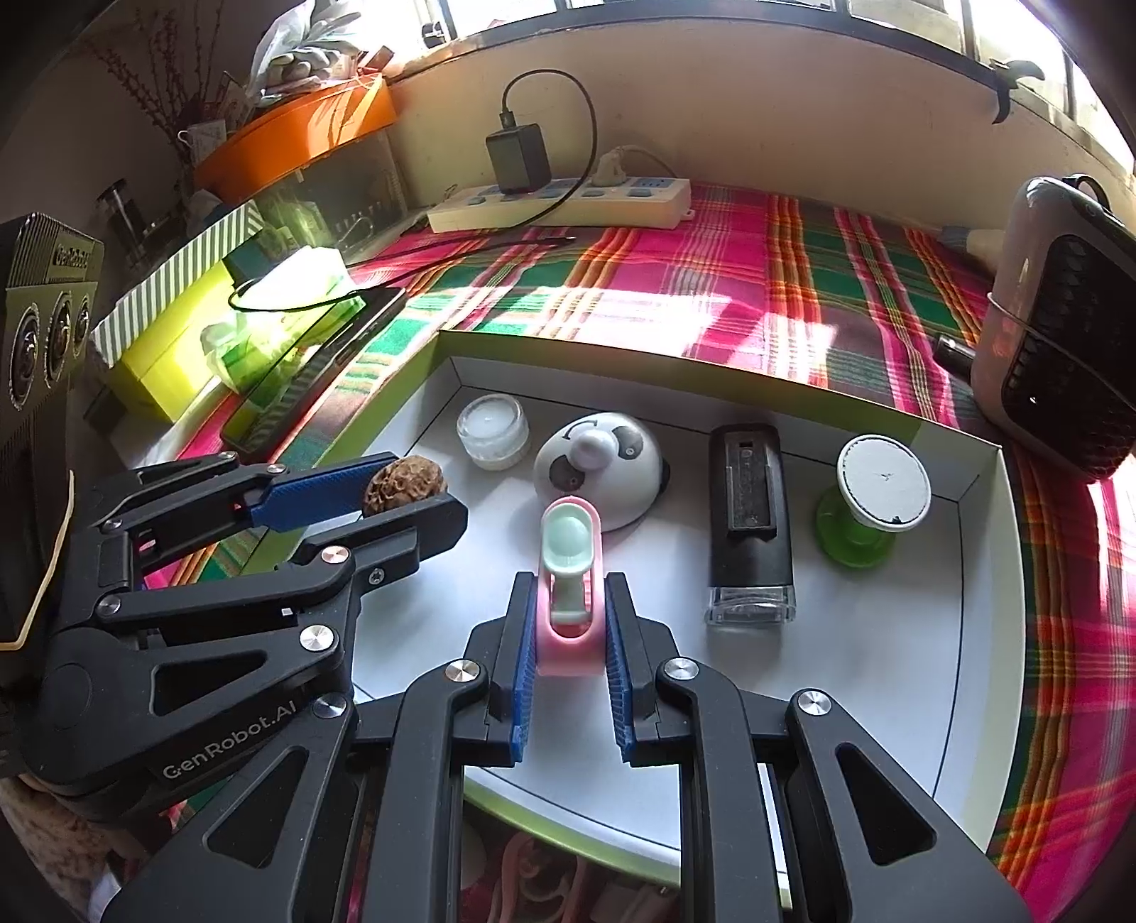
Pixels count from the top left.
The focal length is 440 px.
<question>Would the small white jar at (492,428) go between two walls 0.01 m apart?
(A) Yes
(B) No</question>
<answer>(B)</answer>
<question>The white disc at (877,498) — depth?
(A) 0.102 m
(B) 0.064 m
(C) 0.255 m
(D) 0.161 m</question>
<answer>(A)</answer>
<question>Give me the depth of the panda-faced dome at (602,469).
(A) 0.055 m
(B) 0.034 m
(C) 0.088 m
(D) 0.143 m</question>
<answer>(D)</answer>
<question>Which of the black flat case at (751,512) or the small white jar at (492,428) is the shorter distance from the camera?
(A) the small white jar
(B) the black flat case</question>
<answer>(B)</answer>
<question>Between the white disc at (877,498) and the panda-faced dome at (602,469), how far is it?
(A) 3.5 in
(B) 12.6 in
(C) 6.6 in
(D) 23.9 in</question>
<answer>(A)</answer>
